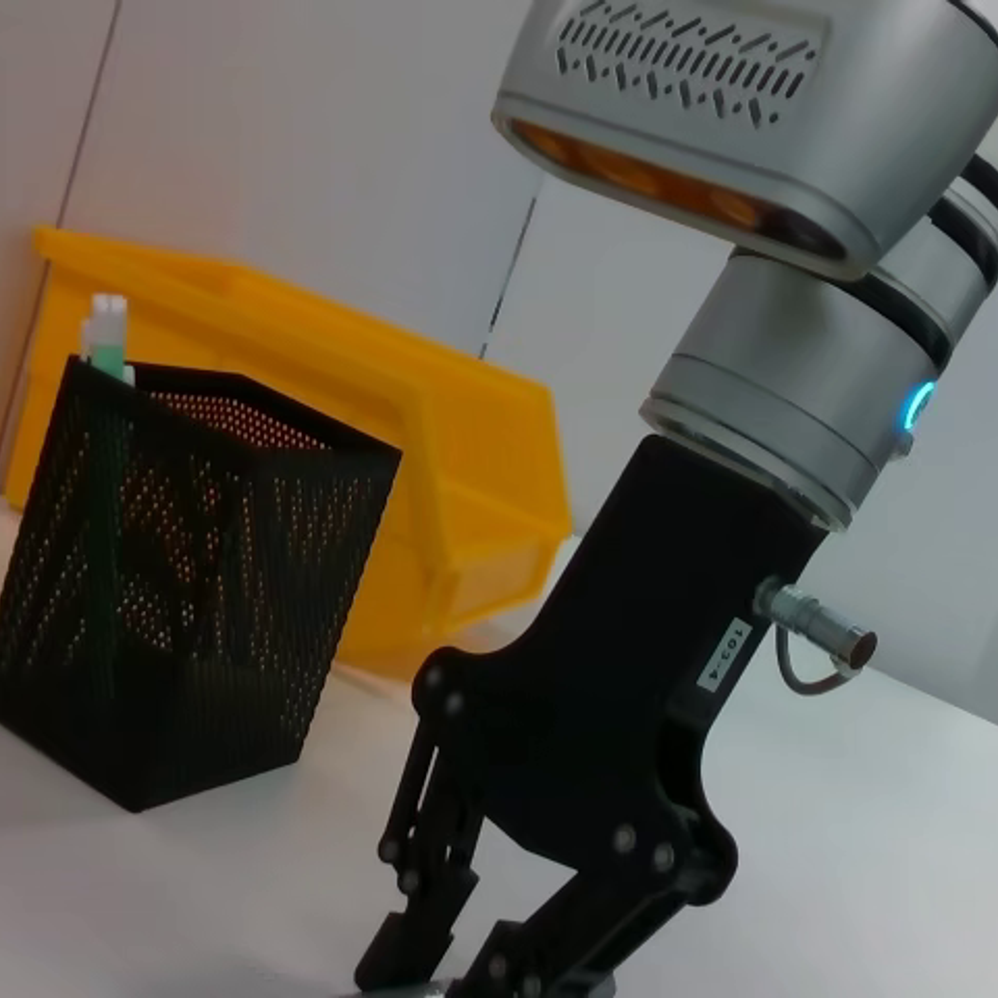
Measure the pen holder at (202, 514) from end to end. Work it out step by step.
True span ~ 14.0 cm
Endpoints: (106, 795), (245, 379)
Span in the image = sqrt((245 - 106)**2 + (795 - 379)**2) = 439 px
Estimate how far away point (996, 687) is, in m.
2.55
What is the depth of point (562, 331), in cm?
91.6
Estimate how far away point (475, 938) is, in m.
0.35
